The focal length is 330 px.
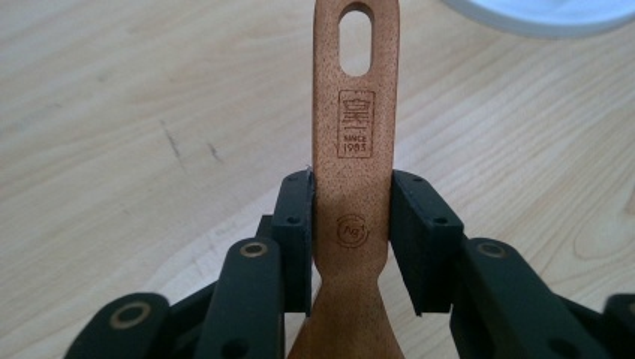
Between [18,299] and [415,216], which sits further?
[18,299]

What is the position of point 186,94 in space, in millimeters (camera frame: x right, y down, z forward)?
(-89, -57, 218)

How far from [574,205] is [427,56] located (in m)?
0.13

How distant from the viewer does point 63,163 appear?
20.7cm

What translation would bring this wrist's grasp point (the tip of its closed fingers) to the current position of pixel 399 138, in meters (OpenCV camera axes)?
(0.042, -0.034, 0.092)

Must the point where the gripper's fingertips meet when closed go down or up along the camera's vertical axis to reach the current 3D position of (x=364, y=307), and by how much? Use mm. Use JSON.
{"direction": "down", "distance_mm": 31}

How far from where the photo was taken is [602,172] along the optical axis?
7.67 inches

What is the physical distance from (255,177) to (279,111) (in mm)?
47

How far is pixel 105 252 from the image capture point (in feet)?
0.62

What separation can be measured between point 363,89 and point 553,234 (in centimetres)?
16.3

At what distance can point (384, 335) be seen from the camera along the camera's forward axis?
0.10 m

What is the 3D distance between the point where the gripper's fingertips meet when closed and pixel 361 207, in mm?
16

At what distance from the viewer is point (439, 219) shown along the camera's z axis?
7.6 cm

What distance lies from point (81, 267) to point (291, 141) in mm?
144

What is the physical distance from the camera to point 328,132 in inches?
3.77

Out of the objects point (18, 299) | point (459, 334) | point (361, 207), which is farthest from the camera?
point (18, 299)

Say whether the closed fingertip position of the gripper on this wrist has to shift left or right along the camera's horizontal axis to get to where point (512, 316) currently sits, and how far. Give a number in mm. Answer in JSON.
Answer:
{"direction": "right", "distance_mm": 22}

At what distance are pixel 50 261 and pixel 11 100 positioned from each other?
11.9cm

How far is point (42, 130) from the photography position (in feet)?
0.70

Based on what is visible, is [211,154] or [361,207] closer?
[361,207]

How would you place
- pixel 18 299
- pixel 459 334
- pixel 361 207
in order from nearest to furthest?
pixel 459 334
pixel 361 207
pixel 18 299

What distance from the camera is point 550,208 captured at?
0.19 meters

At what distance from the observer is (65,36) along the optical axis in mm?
236

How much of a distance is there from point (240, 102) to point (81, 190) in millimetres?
113

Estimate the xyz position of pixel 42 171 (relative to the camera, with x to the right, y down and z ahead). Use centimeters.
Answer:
(-17.6, -0.5, 20.6)

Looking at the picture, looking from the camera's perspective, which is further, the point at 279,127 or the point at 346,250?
the point at 279,127

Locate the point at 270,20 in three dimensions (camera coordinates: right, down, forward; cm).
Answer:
(-3.5, -11.6, 23.5)
